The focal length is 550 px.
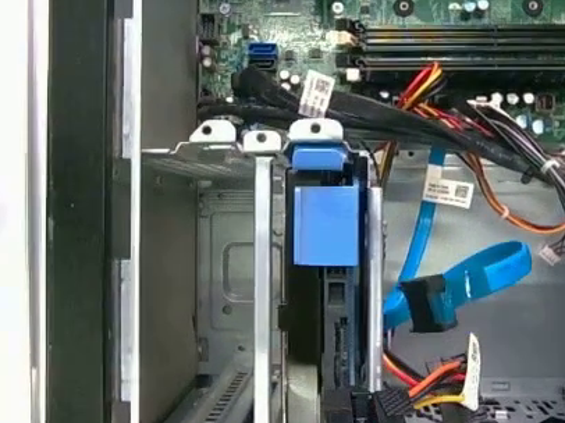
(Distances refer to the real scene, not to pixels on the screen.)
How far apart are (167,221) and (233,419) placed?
0.330ft

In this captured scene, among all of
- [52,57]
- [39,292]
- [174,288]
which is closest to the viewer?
[52,57]

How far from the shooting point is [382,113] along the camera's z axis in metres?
0.246

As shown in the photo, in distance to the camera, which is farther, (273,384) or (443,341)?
(443,341)

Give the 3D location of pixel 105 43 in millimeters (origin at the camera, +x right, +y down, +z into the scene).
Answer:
(-54, -51, 173)

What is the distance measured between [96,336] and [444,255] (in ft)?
0.723

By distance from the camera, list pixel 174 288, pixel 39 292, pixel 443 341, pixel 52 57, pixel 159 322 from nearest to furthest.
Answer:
pixel 52 57 < pixel 159 322 < pixel 174 288 < pixel 443 341 < pixel 39 292

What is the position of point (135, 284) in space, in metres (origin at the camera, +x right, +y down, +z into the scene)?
(-0.046, 0.023, 0.180)

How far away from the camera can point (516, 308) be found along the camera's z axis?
325 mm

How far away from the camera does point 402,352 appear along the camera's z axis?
33.5cm

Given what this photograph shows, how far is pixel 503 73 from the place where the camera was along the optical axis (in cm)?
28.6

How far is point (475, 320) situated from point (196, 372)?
6.72 inches

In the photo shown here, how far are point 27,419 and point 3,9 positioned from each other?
0.263 m

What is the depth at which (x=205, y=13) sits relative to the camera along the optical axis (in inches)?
12.74

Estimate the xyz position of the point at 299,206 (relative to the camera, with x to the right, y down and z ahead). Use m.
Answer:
(0.006, -0.002, 0.183)

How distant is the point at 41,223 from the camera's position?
0.363 metres

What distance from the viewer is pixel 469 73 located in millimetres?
286

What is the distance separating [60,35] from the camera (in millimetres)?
173

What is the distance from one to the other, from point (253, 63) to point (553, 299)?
228 millimetres

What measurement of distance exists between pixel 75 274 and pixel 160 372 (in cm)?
10.2

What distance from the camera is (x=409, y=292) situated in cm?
22.5

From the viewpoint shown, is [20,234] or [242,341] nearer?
[242,341]

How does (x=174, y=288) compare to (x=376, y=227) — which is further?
(x=174, y=288)
